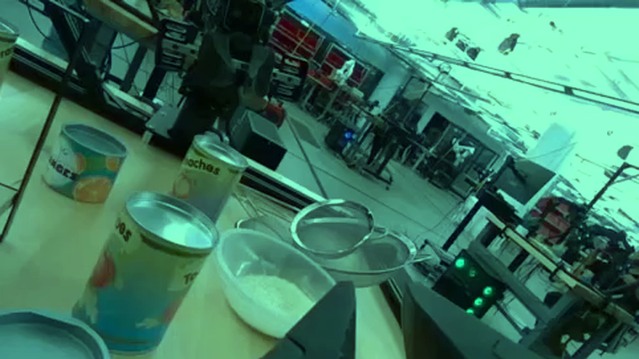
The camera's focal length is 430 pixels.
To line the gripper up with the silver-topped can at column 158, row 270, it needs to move twelve centimetres left.
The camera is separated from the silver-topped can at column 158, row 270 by twenty-seven centimetres.
